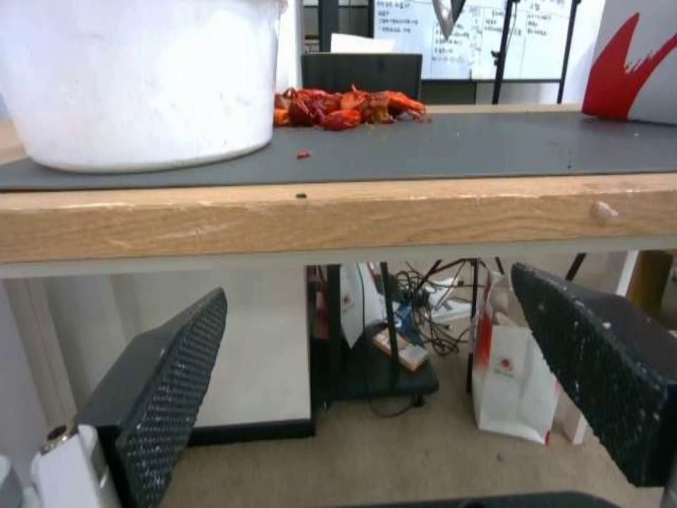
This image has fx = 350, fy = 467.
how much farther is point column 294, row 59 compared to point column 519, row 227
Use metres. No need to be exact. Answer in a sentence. The gap is 0.56 metres.
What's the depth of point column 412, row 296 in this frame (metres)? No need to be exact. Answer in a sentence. It's 1.56 metres away.
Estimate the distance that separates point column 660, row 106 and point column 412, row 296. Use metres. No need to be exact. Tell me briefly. Roughly 1.17 metres in a straight line.
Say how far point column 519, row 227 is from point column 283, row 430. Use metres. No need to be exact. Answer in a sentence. They're about 1.00 metres apart.
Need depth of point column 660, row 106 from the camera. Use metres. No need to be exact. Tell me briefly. 0.42 metres.
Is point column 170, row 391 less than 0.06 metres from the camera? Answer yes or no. no
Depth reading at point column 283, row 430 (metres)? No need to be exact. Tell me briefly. Maybe 1.06 metres.
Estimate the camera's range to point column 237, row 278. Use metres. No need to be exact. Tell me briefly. Estimated at 0.91 metres.
